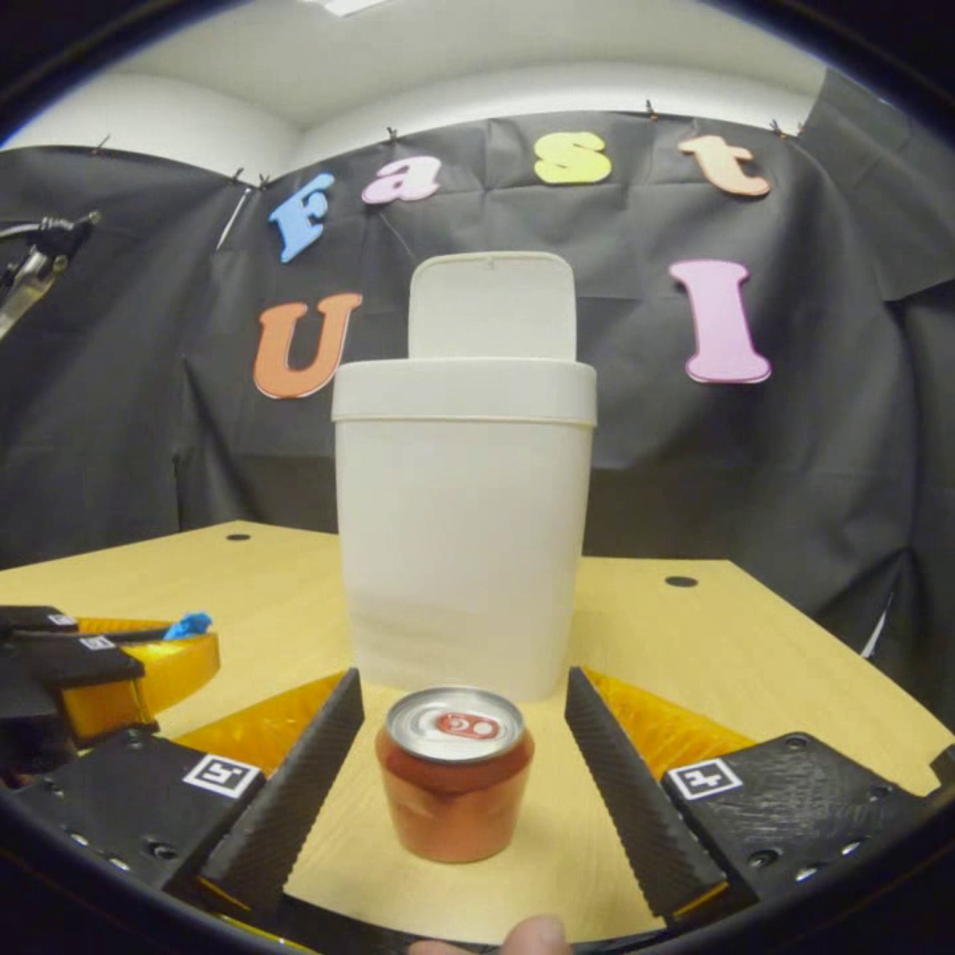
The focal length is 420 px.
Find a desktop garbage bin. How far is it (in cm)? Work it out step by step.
Position in the image: (464, 531)
Endpoints: (334, 462), (590, 482)
Size in pixels = √((590 − 334)² + (482 − 462)²) = 257 px
Physical size ≈ 18.4 cm
Depth = focal length × physical size / size in pixels = 420 × 18.4 / 257 = 30.1 cm
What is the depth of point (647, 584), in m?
0.58
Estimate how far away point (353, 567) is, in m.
0.30
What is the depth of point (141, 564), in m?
0.57
